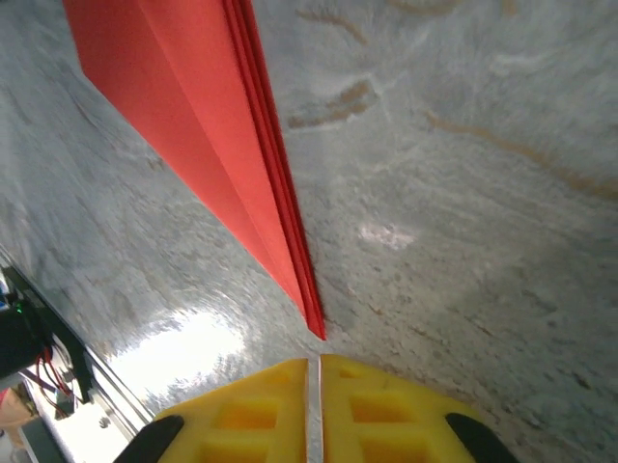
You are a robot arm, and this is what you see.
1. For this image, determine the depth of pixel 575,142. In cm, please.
5.3 centimetres, roughly.
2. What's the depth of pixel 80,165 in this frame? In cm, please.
That's 18.7 centimetres.
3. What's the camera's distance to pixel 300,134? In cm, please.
Around 8.7 centimetres.
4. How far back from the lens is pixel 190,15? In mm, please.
About 94 millimetres.
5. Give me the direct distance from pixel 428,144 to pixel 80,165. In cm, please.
About 18.2 centimetres.
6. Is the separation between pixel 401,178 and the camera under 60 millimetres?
nope
